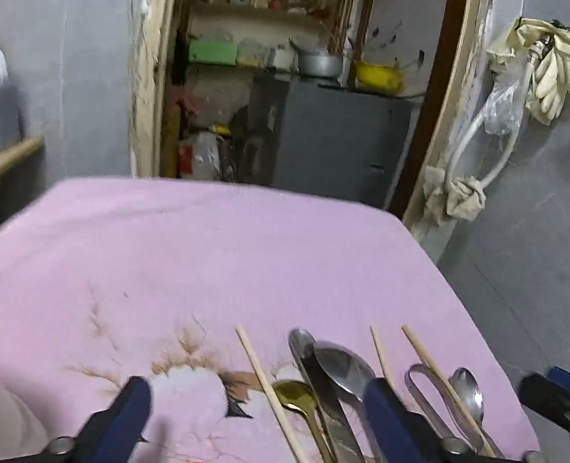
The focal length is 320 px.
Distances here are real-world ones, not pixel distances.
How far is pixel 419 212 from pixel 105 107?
79.4 cm

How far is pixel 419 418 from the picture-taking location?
0.250ft

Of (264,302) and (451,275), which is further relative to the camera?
(451,275)

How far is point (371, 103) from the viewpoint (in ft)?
3.349

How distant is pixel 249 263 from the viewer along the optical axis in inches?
10.08

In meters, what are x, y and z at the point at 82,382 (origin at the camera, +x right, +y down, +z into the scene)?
(-0.110, 0.077, 0.131)

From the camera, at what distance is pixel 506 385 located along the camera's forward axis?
20.1cm

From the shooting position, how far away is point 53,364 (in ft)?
0.436

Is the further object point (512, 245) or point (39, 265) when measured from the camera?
point (512, 245)

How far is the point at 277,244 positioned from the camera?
11.42 inches

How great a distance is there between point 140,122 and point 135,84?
84 millimetres

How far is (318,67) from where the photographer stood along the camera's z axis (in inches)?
46.95

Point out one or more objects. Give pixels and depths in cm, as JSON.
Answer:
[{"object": "wooden chopstick", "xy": [288, 432], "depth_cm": 13.6}, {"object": "peeler", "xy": [428, 391], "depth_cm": 18.1}, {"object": "small spoon", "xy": [467, 395], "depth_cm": 17.8}, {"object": "pink flowered tablecloth", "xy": [186, 256], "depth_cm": 24.5}, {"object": "large steel spoon", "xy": [341, 364], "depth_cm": 18.5}, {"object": "grey cabinet", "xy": [330, 137], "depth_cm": 104.5}]

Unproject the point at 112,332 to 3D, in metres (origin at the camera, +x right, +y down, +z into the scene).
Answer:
(-0.105, 0.058, 0.164)

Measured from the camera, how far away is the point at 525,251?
0.587m

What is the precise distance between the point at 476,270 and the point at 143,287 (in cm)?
81.8

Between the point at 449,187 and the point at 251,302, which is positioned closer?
the point at 251,302

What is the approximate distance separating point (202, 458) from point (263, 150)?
3.755 ft
